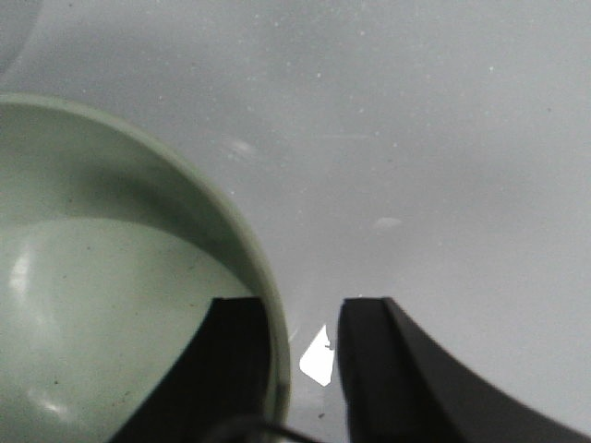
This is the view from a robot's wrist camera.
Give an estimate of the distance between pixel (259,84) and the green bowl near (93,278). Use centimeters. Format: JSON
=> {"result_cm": 9.0}
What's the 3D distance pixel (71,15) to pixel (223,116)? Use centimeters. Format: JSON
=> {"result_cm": 6.4}
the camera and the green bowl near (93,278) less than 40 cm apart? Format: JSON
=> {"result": true}
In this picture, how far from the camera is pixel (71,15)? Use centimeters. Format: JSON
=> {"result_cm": 16.1}
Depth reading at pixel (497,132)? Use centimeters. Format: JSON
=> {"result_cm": 15.6}
